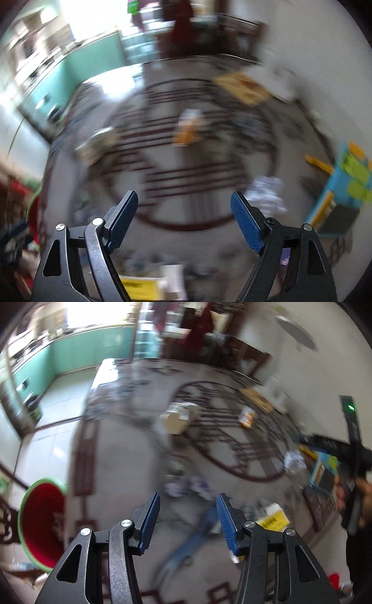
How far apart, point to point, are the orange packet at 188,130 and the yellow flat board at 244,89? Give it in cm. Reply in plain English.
It's about 25.7 cm.
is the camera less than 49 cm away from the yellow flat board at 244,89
yes
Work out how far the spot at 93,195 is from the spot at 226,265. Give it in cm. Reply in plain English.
Just about 29.8 cm.
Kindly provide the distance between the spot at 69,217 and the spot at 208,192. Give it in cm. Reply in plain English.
That's roughly 32.0 cm.
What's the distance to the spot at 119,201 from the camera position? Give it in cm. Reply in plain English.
Depth: 24.9 cm.
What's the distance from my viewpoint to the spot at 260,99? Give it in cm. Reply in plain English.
Roughly 36.4 cm from the viewpoint.
